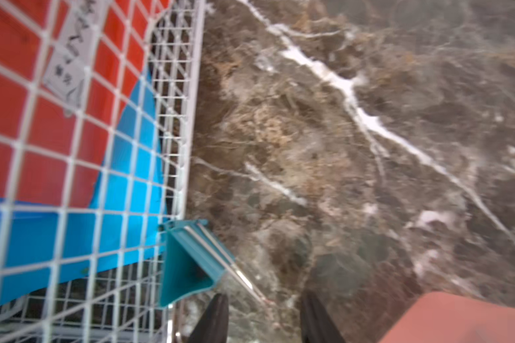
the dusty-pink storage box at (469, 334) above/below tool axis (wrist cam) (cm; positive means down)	4.6
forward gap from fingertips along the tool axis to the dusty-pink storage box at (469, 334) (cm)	1.7
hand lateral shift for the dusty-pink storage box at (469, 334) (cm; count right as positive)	12.1
